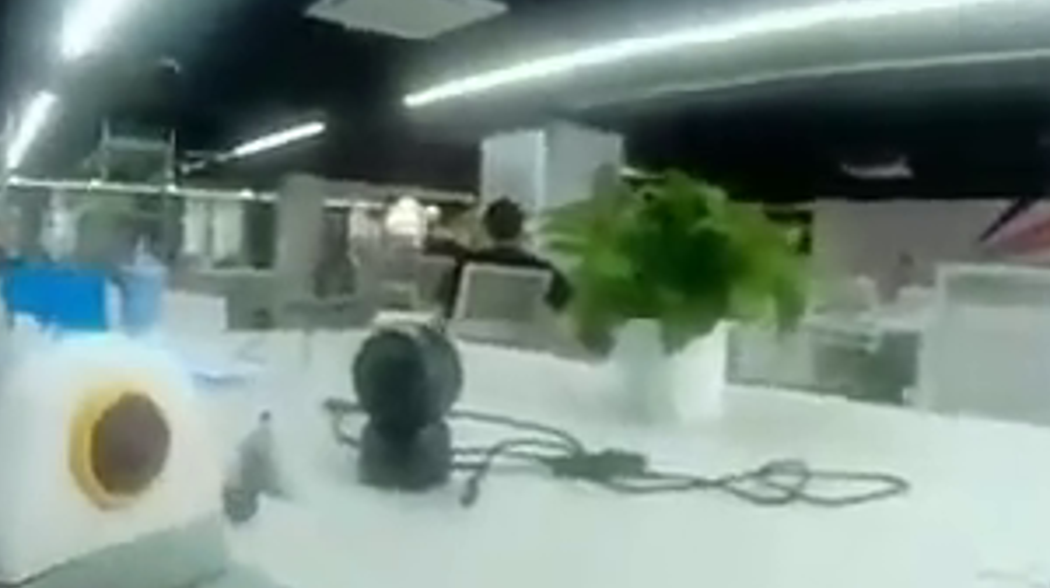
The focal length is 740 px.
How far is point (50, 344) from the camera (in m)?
0.13
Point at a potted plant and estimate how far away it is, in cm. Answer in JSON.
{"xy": [670, 260], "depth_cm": 84.7}
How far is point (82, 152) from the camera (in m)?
4.75
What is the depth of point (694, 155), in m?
4.95
